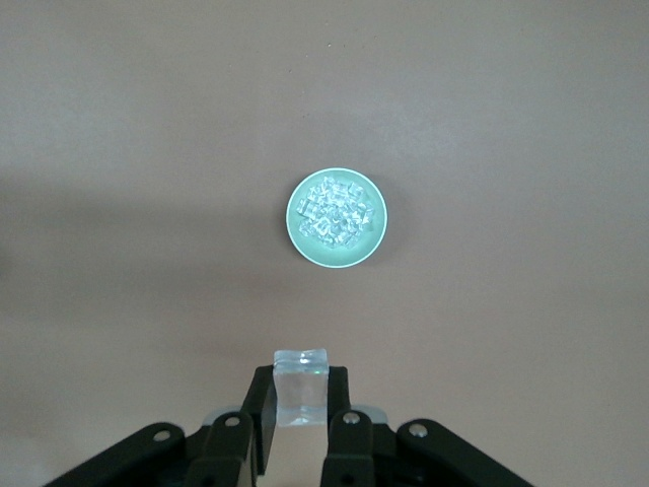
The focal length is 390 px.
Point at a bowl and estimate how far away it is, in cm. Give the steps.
Position in the image: (337, 258)
Edges: (286, 217), (386, 217)
Size in pixels = 386 - 286 = 100 px
Actual size ~ 13.7 cm
Depth = focal length * actual size / size in pixels = 390 * 13.7 / 100 = 53.4 cm
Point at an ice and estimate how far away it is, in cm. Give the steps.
Position in the image: (300, 372)
Edges: (301, 351), (301, 424)
Size in pixels = 424 - 351 = 73 px
Actual size ~ 2.9 cm
Depth = focal length * actual size / size in pixels = 390 * 2.9 / 73 = 15.5 cm
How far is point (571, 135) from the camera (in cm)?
54.5
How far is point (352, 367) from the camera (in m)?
0.623
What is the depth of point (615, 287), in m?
0.588
